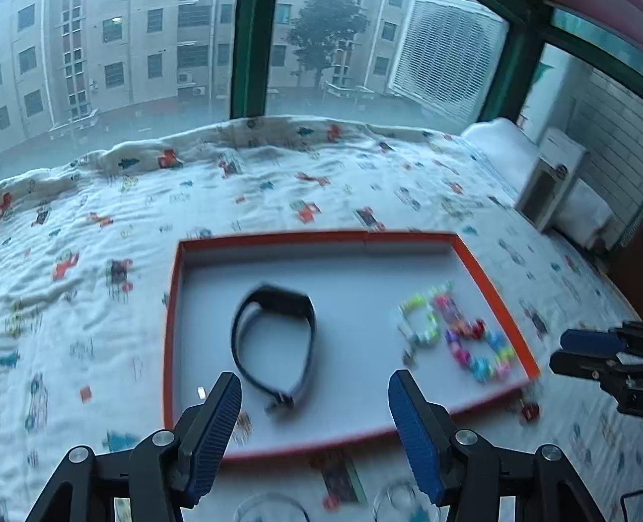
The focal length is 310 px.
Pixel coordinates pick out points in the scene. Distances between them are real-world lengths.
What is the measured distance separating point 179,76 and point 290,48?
176 millimetres

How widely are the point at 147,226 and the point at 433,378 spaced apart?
1.081 ft

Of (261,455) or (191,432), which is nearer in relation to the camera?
(191,432)

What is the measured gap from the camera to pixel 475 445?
0.066m

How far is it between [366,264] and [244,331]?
5.65 inches

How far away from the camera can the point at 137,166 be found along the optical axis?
1.234 ft

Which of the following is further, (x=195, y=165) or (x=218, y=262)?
(x=195, y=165)

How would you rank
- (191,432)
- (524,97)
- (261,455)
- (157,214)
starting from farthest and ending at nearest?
1. (524,97)
2. (157,214)
3. (261,455)
4. (191,432)

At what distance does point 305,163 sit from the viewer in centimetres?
44.6

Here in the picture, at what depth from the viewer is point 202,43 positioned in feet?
1.139

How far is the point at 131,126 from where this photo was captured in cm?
38.0

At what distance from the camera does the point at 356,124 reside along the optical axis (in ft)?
1.785

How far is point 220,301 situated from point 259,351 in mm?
61

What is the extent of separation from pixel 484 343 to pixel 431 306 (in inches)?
2.65

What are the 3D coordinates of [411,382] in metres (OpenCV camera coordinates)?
(0.033, 0.043, 0.102)

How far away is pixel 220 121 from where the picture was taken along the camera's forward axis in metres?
0.446

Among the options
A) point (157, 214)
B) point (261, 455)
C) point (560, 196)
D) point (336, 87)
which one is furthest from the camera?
point (336, 87)

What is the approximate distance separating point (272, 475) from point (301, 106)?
0.528 metres

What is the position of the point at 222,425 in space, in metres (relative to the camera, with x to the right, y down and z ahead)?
(-0.032, 0.053, 0.087)

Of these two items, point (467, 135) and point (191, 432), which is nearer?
point (191, 432)

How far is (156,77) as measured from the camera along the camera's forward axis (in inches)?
13.81

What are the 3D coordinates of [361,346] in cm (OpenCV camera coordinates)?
(3.3, 7.0, 24.7)

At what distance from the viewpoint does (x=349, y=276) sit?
0.303 m
